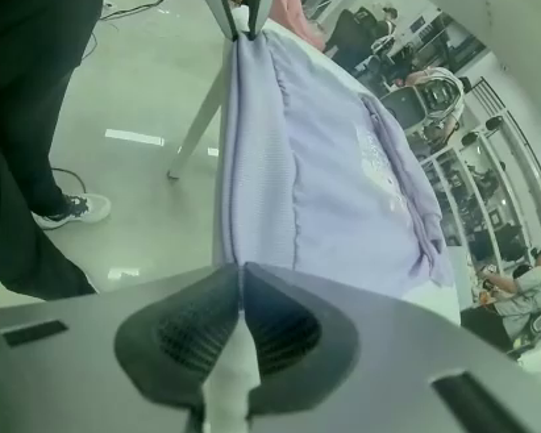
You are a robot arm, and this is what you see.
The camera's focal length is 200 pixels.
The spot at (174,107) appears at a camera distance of 95.5 cm.
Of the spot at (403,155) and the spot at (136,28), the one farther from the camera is the spot at (136,28).
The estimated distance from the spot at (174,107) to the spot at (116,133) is 38.9 cm.
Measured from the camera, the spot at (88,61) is 65.9 cm away.
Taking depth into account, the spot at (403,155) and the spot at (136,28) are 198.8 cm apart.
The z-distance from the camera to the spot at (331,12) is 261.5 cm.
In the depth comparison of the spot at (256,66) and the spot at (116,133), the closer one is the spot at (256,66).
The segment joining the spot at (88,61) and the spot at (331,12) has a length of 438.8 cm.
